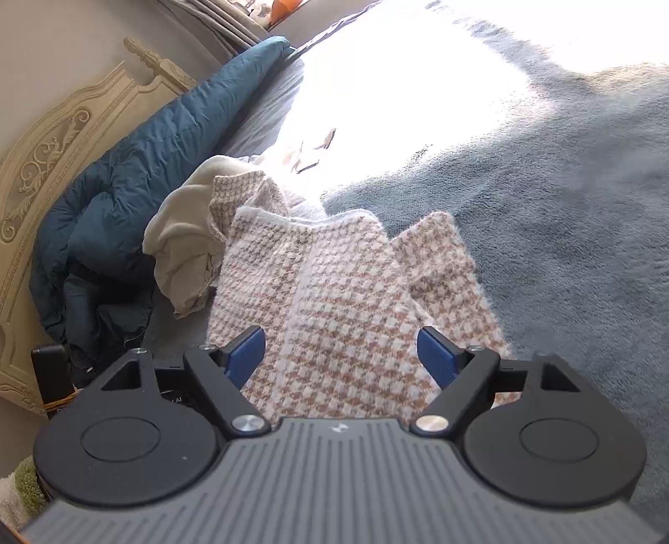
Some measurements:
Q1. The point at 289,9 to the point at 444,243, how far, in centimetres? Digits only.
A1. 192.1

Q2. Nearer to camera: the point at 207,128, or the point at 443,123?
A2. point at 443,123

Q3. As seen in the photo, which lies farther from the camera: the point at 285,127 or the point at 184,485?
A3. point at 285,127

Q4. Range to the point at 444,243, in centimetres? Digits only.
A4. 23.3

